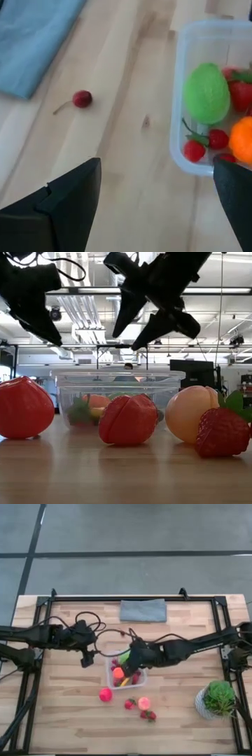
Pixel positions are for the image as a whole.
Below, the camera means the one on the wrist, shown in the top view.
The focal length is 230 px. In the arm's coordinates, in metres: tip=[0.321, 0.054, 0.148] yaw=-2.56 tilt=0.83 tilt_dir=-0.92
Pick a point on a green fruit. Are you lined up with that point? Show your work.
Green fruit: at (206, 92)
Spot straight below the gripper: (157, 210)
Error right in the image ~ 0.053 m
Error up in the image ~ 0.108 m
Image right, in the arm's axes = (cos(yaw), sin(yaw)) = (cos(-2.56), sin(-2.56)) = (-0.836, -0.549)
Image up, in the arm's axes = (-sin(yaw), cos(yaw)) = (0.549, -0.836)
Move = error right * image right + error up * image up = 0.053 * (-0.836, -0.549) + 0.108 * (0.549, -0.836) = (0.015, -0.119) m
Target = tip + move = (0.321, 0.054) + (0.015, -0.119) = (0.336, -0.065) m
Distance to move = sqrt(0.015**2 + (-0.119)**2) = 0.120 m
Lined up (within 0.02 m)? 0.120 >= 0.02, so no
